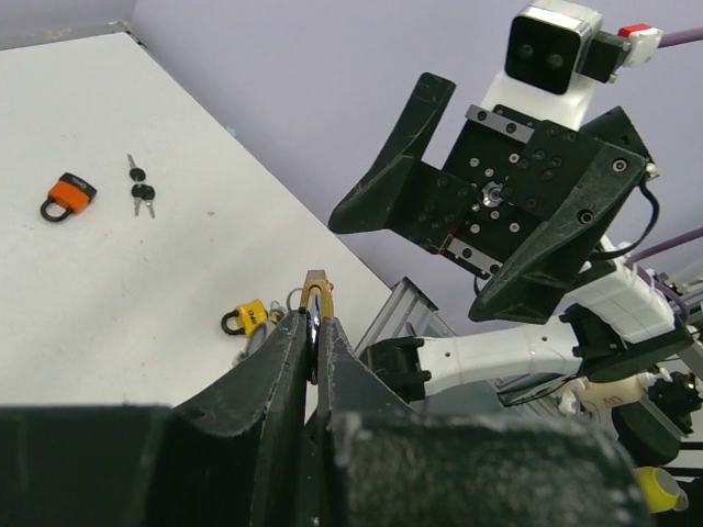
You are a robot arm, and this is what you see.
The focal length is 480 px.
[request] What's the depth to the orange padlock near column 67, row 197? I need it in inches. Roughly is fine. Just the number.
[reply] 23
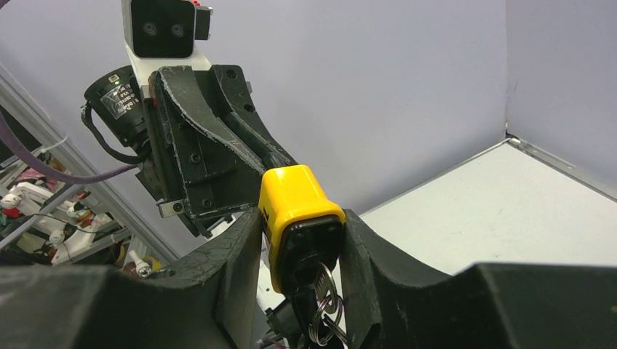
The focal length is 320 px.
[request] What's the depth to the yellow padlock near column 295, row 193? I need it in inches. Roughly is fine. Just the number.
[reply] 5
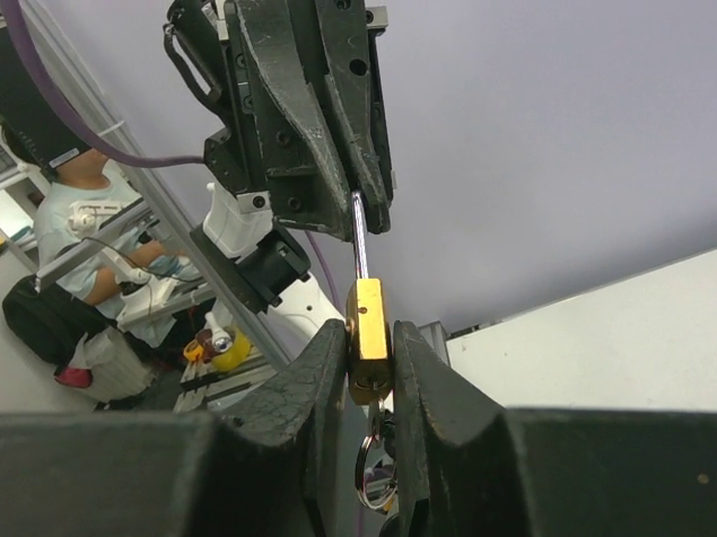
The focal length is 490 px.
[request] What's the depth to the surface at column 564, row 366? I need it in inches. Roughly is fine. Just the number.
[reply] 28
